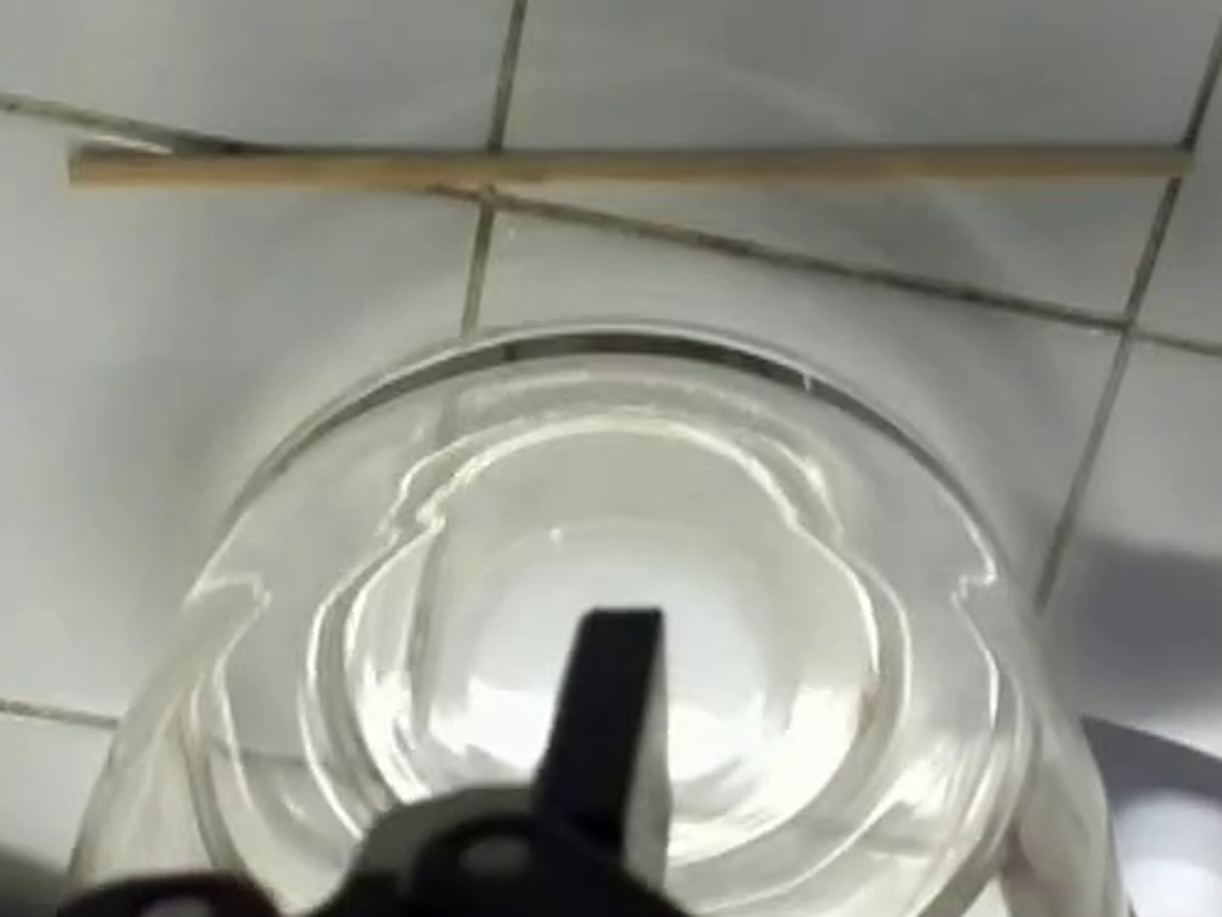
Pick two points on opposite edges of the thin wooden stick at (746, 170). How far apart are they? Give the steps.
Real size ≈ 18.0 cm
Edge pixels: (70, 170), (1186, 170)
Size in the image = 1186 - 70 = 1116 px
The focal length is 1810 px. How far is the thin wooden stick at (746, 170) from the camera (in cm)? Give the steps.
Distance from the camera = focal length × real size / size in the image = 1810 × 18.0 / 1116 = 29.2 cm
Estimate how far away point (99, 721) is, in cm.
33.0
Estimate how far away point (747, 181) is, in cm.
29.7
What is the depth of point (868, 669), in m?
0.30
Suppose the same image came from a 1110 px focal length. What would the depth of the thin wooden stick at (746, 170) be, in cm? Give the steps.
Distance from the camera = focal length × real size / size in the image = 1110 × 18.0 / 1116 = 17.9 cm
